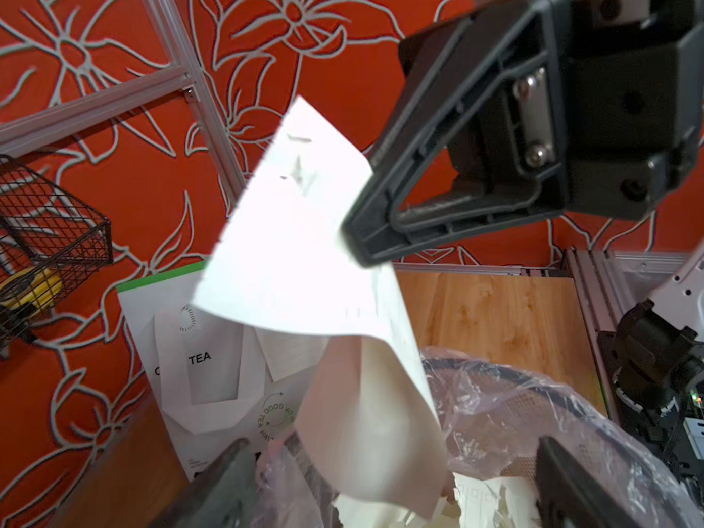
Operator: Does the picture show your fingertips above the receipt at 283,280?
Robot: no
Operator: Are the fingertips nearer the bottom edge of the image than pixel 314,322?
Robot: yes
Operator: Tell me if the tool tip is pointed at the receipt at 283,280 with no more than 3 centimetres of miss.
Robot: no
